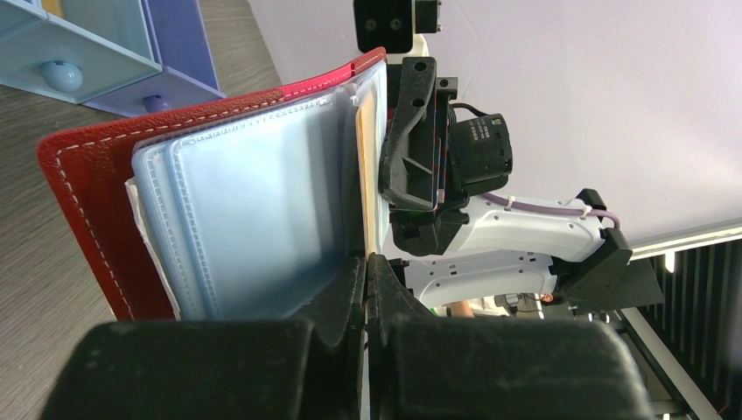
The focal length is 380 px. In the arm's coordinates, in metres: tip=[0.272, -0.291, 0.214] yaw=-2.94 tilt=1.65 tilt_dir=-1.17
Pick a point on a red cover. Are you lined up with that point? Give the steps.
Red cover: pixel (83, 155)
Going straight down, the gripper lands at: (0, 361)
Offset right in the image ≈ -0.082 m, after correcting for the viewing angle (in raw pixels, the point is right of the landing spot)
Offset up in the image ≈ -0.033 m, after correcting for the viewing angle (in raw pixels, the point is above the landing spot)
Image right, in the arm's axes = (cos(yaw), sin(yaw)) = (cos(-2.94), sin(-2.94)) = (-0.980, -0.200)
Image up, in the arm's axes = (-sin(yaw), cos(yaw)) = (0.200, -0.980)
Move = offset right · image right + offset up · image up = -0.082 · (-0.980, -0.200) + (-0.033) · (0.200, -0.980) = (0.074, 0.049) m
Goal = tip + move = (0.272, -0.291) + (0.074, 0.049) = (0.346, -0.242) m
Distance to move = √(0.074² + 0.049²) = 0.089 m
Lined up (within 0.02 m)? 0.089 ≥ 0.02, so no
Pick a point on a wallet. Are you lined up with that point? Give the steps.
Wallet: pixel (258, 196)
Going straight down, the gripper lands at: (0, 361)
Offset right in the image ≈ -0.052 m, after correcting for the viewing angle (in raw pixels, the point is right of the landing spot)
Offset up in the image ≈ -0.021 m, after correcting for the viewing angle (in raw pixels, the point is above the landing spot)
Image right, in the arm's axes = (cos(yaw), sin(yaw)) = (cos(-2.94), sin(-2.94)) = (-0.980, -0.200)
Image up, in the arm's axes = (-sin(yaw), cos(yaw)) = (0.200, -0.980)
Move = offset right · image right + offset up · image up = -0.052 · (-0.980, -0.200) + (-0.021) · (0.200, -0.980) = (0.047, 0.031) m
Goal = tip + move = (0.272, -0.291) + (0.047, 0.031) = (0.319, -0.260) m
Distance to move = √(0.047² + 0.031²) = 0.056 m
Lined up (within 0.02 m)? 0.056 ≥ 0.02, so no
